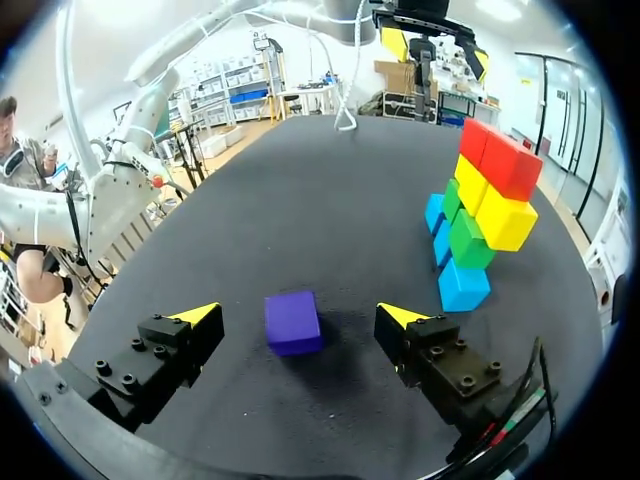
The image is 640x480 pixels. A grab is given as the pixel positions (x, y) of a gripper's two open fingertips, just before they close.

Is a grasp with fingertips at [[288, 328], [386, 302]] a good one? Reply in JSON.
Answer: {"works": false, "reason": "finger_hits_object"}

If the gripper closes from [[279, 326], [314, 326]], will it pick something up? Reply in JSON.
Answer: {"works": false, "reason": "too_narrow"}

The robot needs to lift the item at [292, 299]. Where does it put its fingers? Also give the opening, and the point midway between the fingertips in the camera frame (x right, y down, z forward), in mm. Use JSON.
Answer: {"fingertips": [[258, 335], [336, 324]], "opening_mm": 52, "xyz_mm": [-6, 64, 126]}

